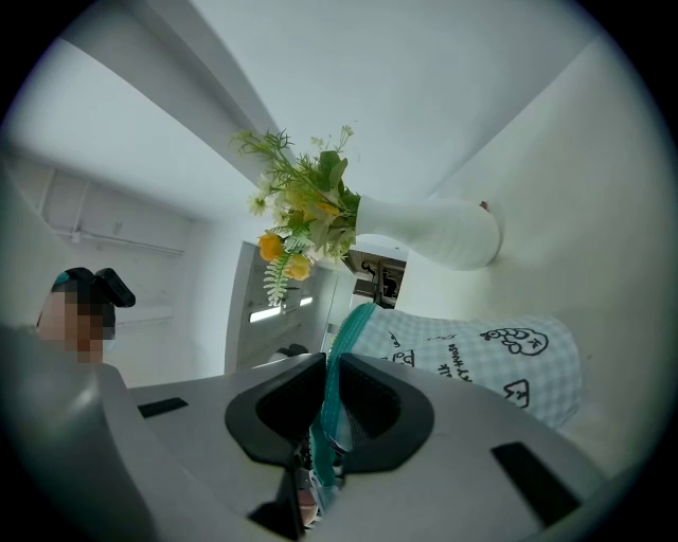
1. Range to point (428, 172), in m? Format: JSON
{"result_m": 0.493}
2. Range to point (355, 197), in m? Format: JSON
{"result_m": 0.200}
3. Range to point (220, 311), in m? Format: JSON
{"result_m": 1.467}
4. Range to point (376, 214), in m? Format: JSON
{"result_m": 0.197}
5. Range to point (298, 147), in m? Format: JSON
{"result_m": 0.547}
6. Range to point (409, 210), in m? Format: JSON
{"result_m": 0.187}
